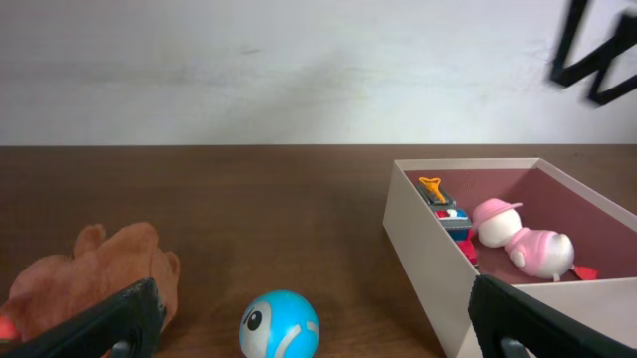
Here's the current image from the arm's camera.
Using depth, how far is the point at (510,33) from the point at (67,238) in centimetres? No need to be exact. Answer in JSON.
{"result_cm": 74}
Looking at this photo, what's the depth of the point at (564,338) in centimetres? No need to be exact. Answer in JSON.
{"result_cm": 6}
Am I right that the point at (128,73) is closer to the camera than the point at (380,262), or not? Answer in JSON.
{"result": false}
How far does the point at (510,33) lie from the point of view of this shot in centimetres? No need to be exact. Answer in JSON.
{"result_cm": 57}
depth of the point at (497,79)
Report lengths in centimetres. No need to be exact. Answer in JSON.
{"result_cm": 61}
